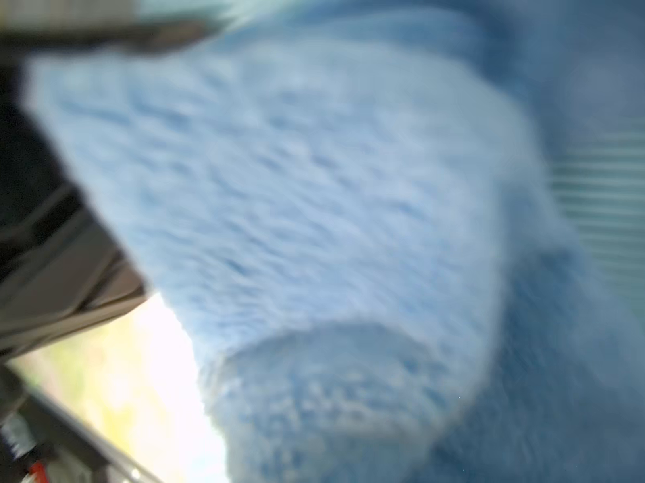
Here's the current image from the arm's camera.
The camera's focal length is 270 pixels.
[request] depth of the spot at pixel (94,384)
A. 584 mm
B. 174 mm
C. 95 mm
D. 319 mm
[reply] B.
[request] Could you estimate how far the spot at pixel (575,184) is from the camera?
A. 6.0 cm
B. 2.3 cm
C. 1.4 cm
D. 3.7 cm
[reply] A.
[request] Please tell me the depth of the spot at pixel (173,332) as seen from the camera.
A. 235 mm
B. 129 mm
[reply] B.
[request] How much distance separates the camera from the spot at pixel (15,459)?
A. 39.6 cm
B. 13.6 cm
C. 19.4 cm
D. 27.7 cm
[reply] C.
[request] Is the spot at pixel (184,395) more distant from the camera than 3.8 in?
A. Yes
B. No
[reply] A.
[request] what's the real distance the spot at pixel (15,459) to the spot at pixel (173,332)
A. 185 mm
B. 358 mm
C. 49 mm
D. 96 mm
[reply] A.
